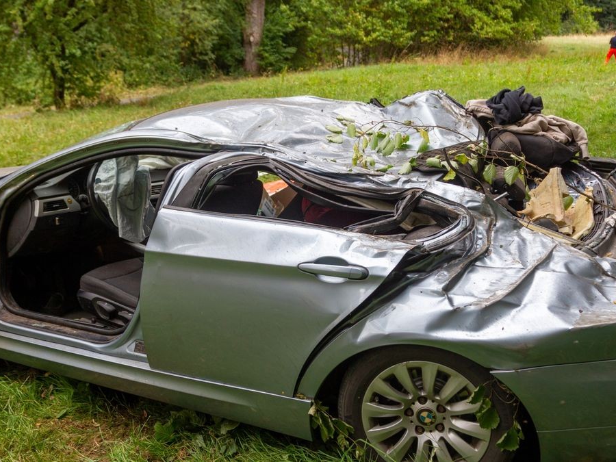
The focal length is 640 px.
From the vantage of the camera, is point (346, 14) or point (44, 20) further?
point (346, 14)

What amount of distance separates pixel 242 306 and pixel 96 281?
4.27 ft

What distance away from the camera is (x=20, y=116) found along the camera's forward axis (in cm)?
1777

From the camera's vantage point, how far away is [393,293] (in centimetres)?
241

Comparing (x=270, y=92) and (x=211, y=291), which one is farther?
(x=270, y=92)

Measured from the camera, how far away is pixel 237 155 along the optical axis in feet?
9.65

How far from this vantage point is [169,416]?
10.7ft

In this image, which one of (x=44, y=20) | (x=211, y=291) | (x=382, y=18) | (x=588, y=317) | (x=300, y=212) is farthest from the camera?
(x=382, y=18)

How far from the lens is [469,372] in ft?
7.66

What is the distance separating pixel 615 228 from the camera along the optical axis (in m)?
3.16

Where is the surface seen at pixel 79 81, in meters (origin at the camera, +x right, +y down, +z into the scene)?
(-6.19, -4.03, 17.38)

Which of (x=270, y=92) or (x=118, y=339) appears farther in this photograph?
(x=270, y=92)

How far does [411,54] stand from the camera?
2601cm

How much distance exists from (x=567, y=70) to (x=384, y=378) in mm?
14394

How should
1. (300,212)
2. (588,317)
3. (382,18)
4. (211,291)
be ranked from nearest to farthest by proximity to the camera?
(588,317) → (211,291) → (300,212) → (382,18)

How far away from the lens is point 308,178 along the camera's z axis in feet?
9.22

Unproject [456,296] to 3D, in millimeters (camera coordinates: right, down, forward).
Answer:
(549, 241, 2356)

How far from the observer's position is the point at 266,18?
3189 centimetres

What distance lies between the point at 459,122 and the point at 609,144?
13.8 feet

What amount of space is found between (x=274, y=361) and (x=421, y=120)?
6.29 feet

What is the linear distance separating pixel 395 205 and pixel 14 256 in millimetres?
2292

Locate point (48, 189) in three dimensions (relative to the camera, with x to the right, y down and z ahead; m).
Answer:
(-1.52, -0.24, 3.76)

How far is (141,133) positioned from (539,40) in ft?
93.8
